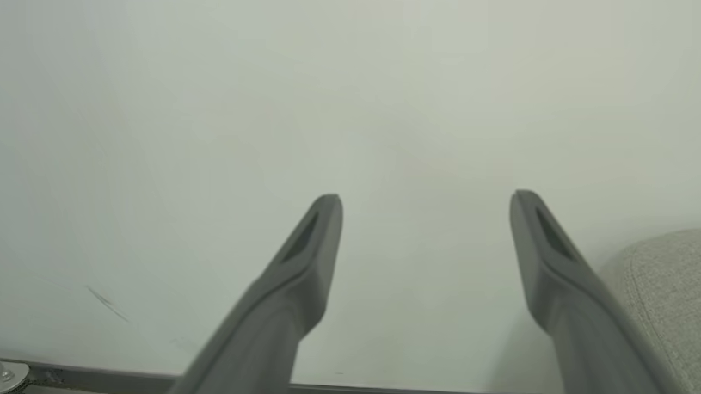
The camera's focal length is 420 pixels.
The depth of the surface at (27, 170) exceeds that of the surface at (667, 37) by twenty centimetres.
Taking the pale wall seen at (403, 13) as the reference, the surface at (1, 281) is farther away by twenty-six centimetres.
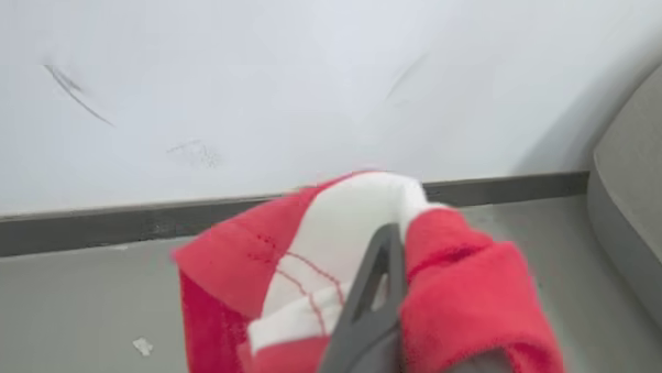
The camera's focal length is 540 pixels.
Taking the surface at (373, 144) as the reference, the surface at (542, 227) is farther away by eleven centimetres.
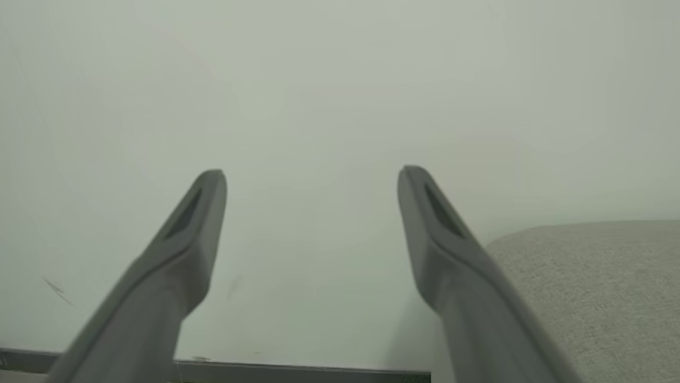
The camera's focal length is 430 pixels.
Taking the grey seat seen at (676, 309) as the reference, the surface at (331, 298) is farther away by twenty-five centimetres.
